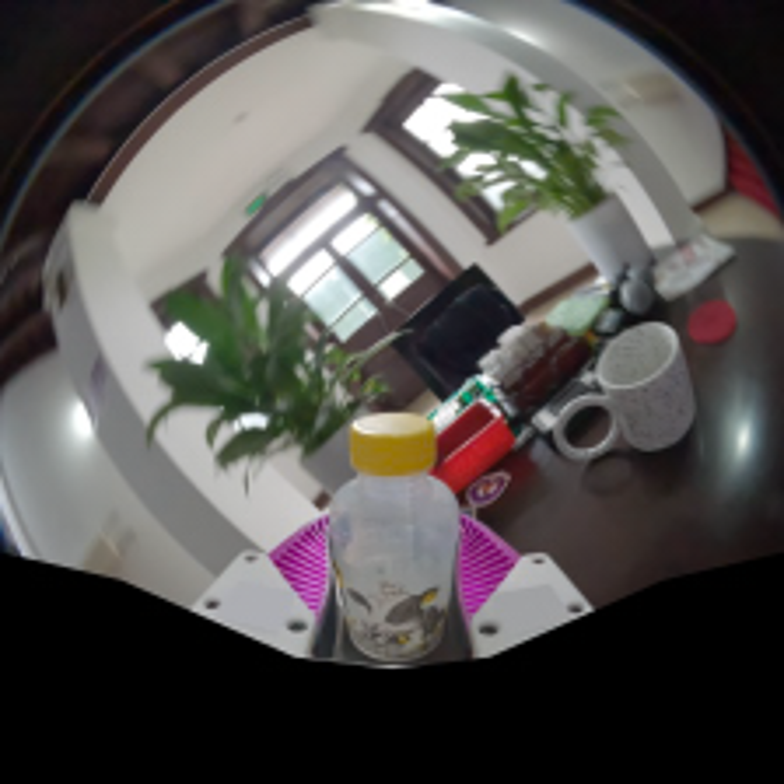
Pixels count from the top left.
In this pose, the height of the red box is 5.2 cm.
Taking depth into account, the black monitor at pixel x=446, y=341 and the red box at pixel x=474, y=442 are 61.1 cm apart.
